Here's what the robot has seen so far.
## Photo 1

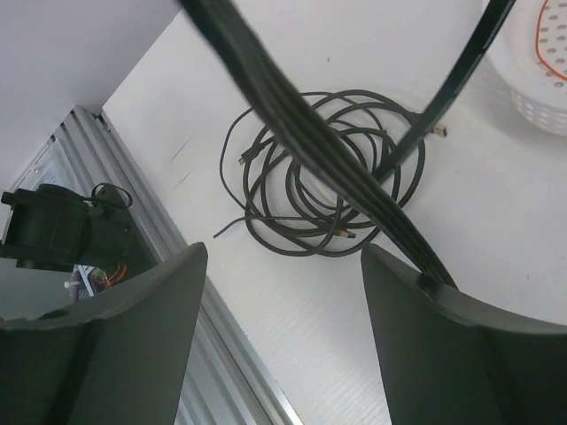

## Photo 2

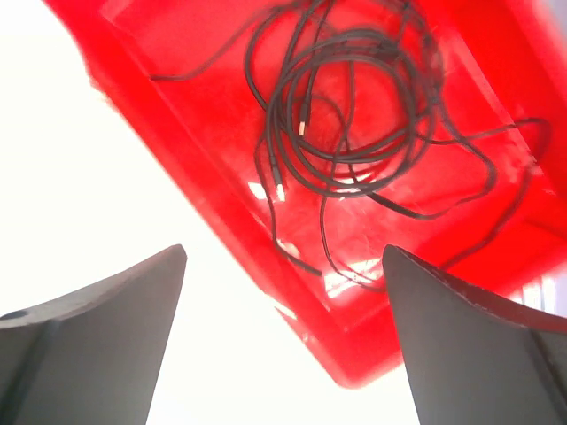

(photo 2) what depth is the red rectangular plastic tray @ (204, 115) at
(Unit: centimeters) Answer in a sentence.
The camera is 33.9 cm from the red rectangular plastic tray @ (204, 115).
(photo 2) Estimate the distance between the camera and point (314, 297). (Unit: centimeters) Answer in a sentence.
That's 36.3 cm.
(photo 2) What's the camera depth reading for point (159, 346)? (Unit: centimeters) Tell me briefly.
Estimated at 12.2 cm.
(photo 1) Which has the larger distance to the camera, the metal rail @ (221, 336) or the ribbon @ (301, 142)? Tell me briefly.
The metal rail.
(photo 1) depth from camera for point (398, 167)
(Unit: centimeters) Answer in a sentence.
It's about 32.2 cm away.
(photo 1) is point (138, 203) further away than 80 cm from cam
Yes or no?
no
